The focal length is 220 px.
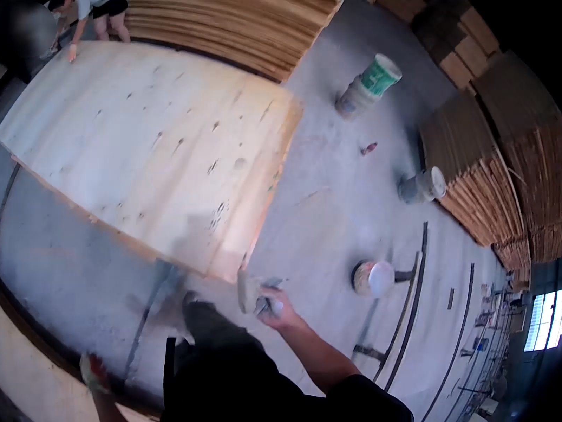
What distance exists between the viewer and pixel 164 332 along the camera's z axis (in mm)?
1054

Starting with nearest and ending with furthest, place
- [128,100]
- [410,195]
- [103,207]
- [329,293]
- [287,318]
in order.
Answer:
[287,318] → [103,207] → [128,100] → [329,293] → [410,195]

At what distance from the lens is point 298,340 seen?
425 mm

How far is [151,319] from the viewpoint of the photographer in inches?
40.72

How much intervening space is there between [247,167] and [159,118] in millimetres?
573

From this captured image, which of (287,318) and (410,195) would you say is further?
(410,195)

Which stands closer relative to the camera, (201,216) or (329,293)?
(201,216)

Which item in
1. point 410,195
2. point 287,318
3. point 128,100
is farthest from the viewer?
point 410,195

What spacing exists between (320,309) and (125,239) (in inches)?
53.58

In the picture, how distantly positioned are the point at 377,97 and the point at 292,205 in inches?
49.35

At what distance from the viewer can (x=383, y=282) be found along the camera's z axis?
161.7 cm

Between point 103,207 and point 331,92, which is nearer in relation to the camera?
point 103,207

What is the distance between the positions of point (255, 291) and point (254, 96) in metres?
1.113

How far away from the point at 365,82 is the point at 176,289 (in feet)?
6.959

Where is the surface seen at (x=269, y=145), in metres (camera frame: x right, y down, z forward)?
(-0.060, -0.350, 1.121)

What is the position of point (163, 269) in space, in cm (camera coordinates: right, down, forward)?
(-69.2, 35.4, 111.0)

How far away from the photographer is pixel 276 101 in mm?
1201

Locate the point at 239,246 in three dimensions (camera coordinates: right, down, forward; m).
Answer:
(-0.185, 0.161, 0.945)

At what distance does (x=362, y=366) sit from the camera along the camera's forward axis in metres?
1.316

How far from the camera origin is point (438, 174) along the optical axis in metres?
1.707

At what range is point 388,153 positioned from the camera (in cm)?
211.8

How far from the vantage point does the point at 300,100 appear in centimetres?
130.2

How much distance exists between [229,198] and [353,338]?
4.929 ft
